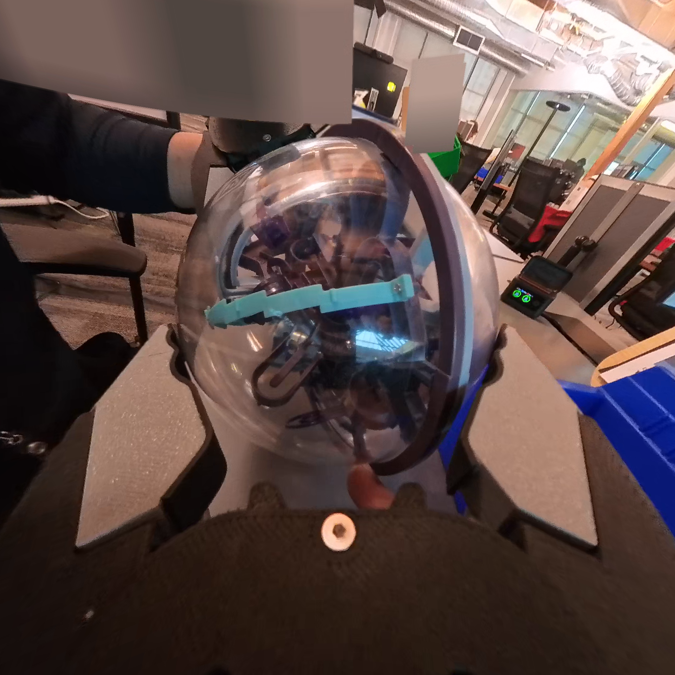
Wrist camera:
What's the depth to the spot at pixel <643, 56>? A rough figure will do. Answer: That's 443 centimeters.
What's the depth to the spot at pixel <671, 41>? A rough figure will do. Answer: That's 371 centimeters.
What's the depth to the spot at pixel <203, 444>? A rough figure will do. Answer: That's 7 centimeters.
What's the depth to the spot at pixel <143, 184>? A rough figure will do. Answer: That's 31 centimeters.
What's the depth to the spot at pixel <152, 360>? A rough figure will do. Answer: That's 10 centimeters.
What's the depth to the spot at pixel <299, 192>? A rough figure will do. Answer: That's 10 centimeters.
